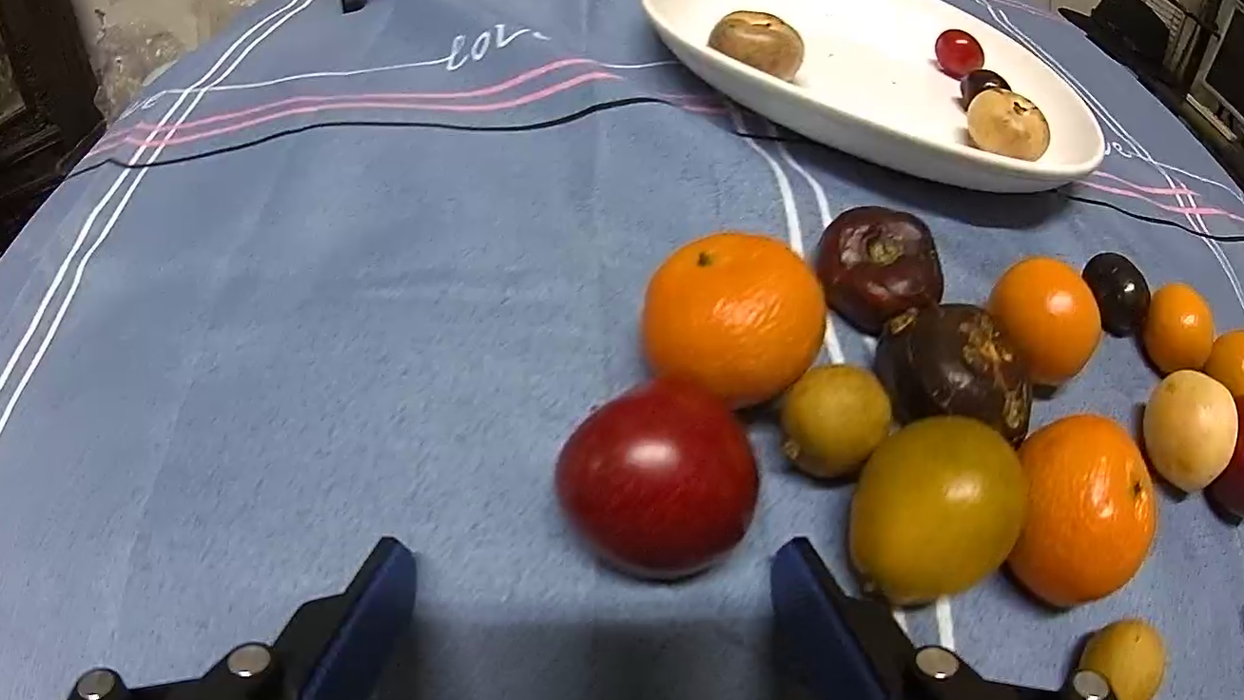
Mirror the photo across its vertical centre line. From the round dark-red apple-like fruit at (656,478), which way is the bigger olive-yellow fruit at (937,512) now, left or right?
Left.

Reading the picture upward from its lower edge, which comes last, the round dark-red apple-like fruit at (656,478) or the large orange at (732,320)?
The large orange.

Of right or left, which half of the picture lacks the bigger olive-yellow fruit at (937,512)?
Left.

